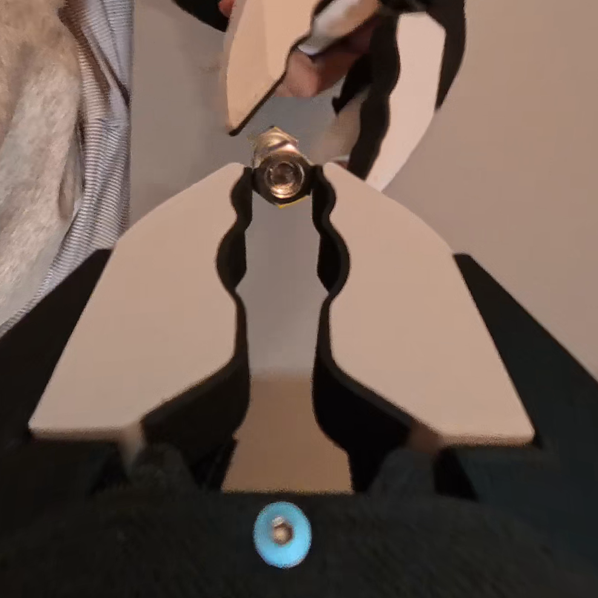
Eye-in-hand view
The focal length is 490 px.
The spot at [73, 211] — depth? 14.2 inches
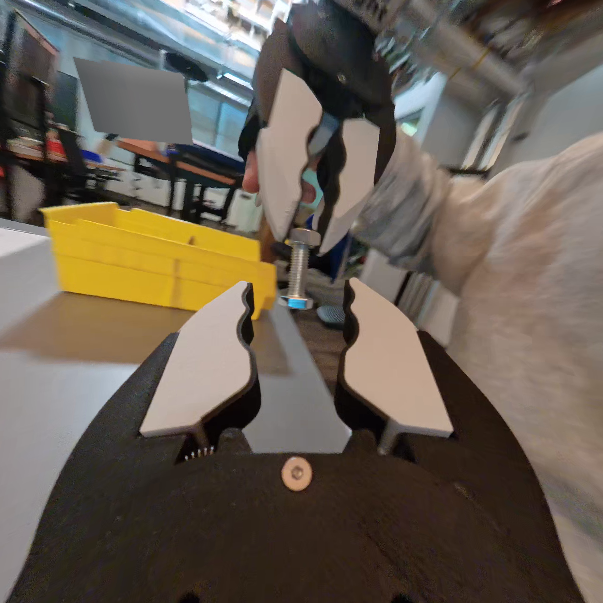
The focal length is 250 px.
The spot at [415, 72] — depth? 109.6 inches
